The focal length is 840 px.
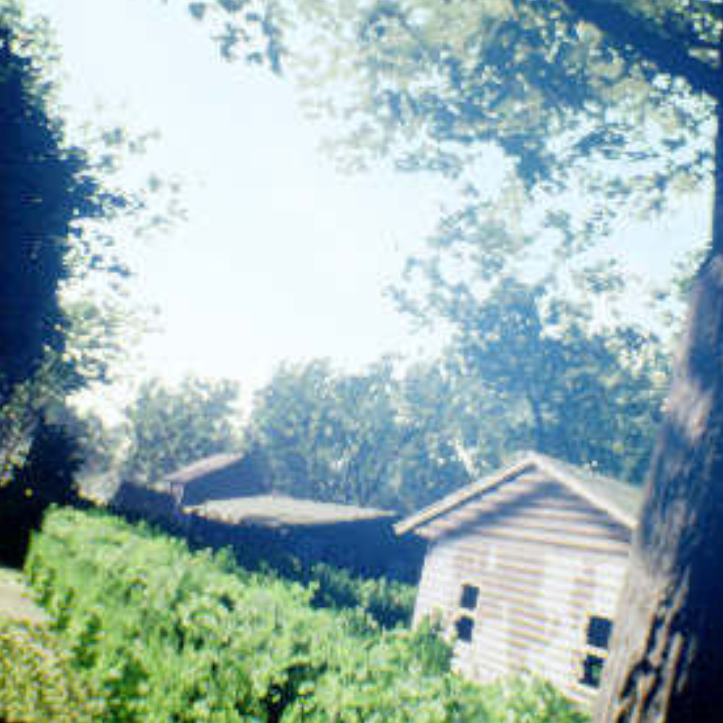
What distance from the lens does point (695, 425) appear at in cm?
425

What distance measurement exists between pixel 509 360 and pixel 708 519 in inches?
1824

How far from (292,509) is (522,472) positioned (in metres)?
31.6

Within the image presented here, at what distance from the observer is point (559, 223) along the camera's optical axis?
44.6 meters

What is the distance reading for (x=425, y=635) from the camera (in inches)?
359

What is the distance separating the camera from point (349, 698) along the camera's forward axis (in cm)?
738

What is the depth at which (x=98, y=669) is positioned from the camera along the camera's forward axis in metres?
15.0

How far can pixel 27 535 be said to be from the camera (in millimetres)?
31440

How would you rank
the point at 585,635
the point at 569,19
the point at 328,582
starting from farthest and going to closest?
the point at 328,582 → the point at 585,635 → the point at 569,19

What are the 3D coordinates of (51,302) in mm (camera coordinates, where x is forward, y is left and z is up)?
(72654, 26916, 5479)

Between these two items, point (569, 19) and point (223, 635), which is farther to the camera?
point (223, 635)

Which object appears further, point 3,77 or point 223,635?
point 3,77

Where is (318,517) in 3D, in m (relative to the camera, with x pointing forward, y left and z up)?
(46.39, 2.29, -7.90)

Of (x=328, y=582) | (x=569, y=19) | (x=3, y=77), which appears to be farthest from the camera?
(x=3, y=77)

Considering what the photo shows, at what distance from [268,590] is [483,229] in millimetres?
5687

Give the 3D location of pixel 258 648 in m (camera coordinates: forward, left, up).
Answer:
(9.27, 1.07, -2.88)

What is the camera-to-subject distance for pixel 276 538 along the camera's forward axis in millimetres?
46388

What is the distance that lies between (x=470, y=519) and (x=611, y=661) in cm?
2014

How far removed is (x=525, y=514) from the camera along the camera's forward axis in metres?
21.9

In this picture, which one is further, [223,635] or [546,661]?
[546,661]

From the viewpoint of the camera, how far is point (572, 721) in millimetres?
6004

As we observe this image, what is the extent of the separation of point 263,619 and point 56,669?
7501 mm

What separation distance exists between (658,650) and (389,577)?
43409 mm
